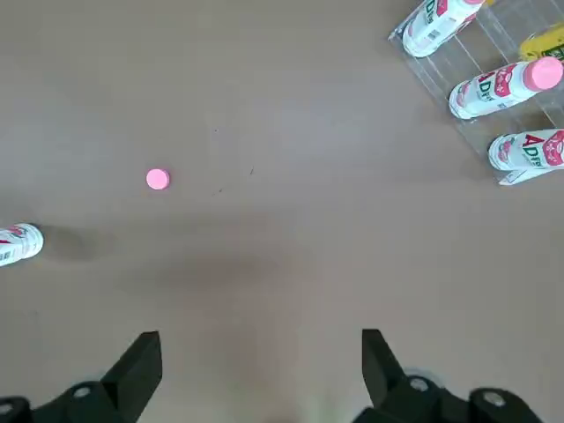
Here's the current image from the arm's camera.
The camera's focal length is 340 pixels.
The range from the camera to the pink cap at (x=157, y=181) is 63.1 centimetres.
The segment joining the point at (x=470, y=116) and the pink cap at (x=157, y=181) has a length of 56.8 centimetres.
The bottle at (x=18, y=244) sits 59.1 centimetres from the camera.
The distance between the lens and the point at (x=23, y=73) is 61.8 centimetres.
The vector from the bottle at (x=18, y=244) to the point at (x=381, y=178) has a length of 65.9 centimetres.
